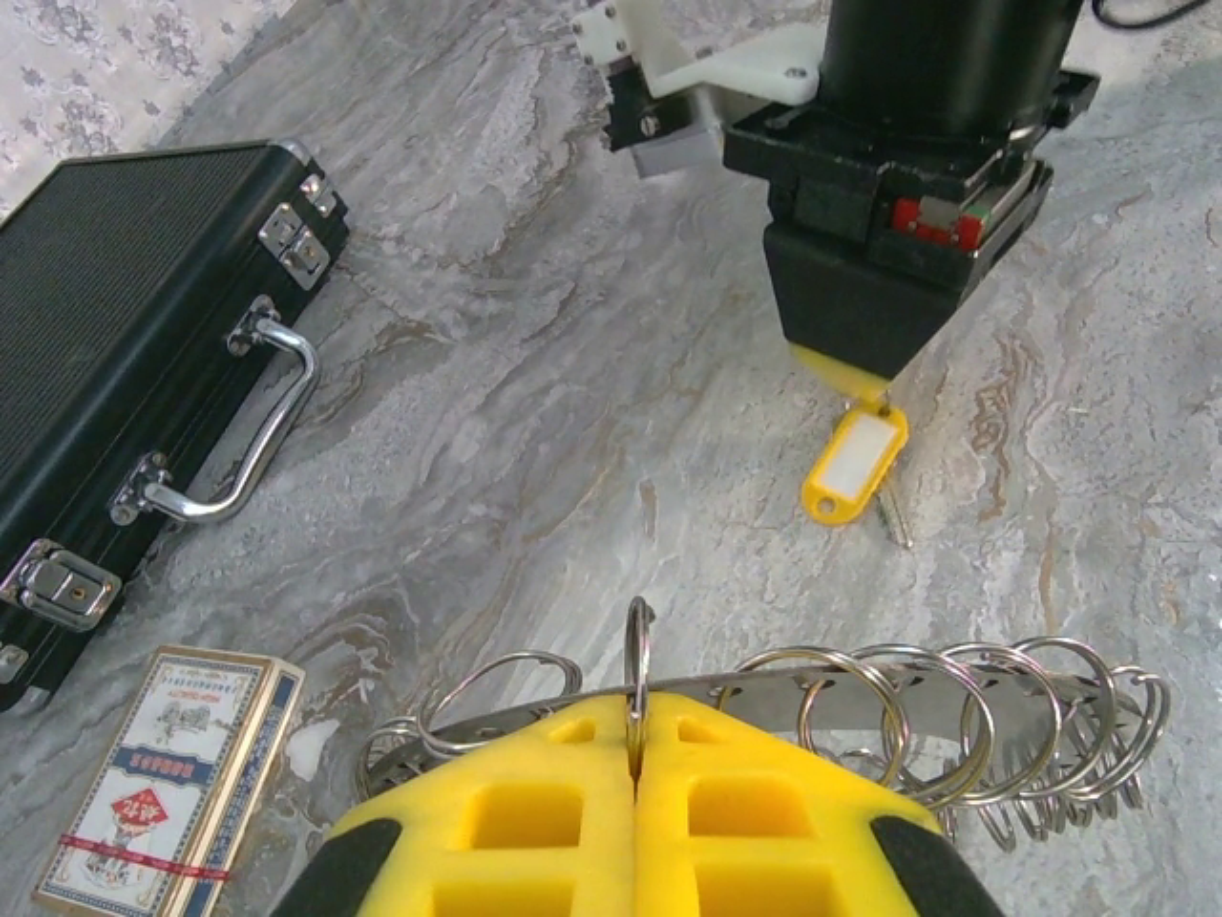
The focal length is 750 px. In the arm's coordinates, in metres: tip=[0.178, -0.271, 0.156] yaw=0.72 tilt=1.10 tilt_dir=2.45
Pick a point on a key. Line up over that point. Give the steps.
Key: pixel (894, 516)
Where the gripper would land: (786, 881)
Error right in the image ≈ 0.048 m
Error up in the image ≈ 0.104 m
Image right, in the arm's axes = (cos(yaw), sin(yaw)) = (cos(0.72), sin(0.72)) = (0.752, 0.659)
Image up, in the arm's axes = (-sin(yaw), cos(yaw)) = (-0.659, 0.752)
Move = error right × image right + error up × image up = 0.048 × (0.752, 0.659) + 0.104 × (-0.659, 0.752) = (-0.032, 0.110) m
New position = tip + move = (0.178, -0.271) + (-0.032, 0.110) = (0.146, -0.161) m
Length of the move = √((-0.032)² + 0.110²) = 0.115 m
Lined up already (within 0.02 m)? 0.115 ≥ 0.02, so no
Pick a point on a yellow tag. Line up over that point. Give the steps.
Yellow tag: pixel (852, 467)
Where the gripper would land: (786, 881)
Error right in the image ≈ 0.039 m
Error up in the image ≈ 0.117 m
Image right, in the arm's axes = (cos(yaw), sin(yaw)) = (cos(0.72), sin(0.72)) = (0.752, 0.659)
Image up, in the arm's axes = (-sin(yaw), cos(yaw)) = (-0.659, 0.752)
Move = error right × image right + error up × image up = 0.039 × (0.752, 0.659) + 0.117 × (-0.659, 0.752) = (-0.048, 0.114) m
New position = tip + move = (0.178, -0.271) + (-0.048, 0.114) = (0.130, -0.157) m
Length of the move = √((-0.048)² + 0.114²) = 0.124 m
Lined up already (within 0.02 m)? 0.124 ≥ 0.02, so no
